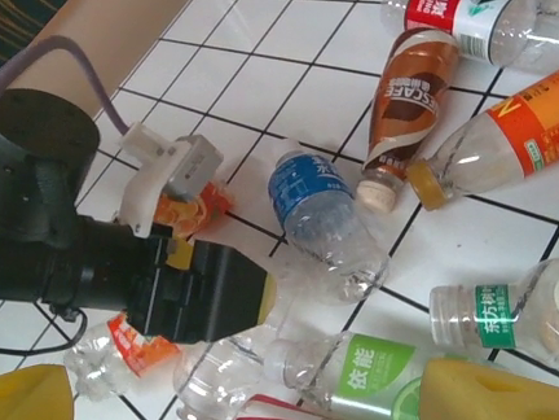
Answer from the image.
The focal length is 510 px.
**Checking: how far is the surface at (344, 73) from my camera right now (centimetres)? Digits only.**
55.5

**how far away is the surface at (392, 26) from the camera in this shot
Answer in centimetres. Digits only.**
51.5

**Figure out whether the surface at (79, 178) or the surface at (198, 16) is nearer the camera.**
surface at (79, 178)

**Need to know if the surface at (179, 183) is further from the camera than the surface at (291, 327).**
no

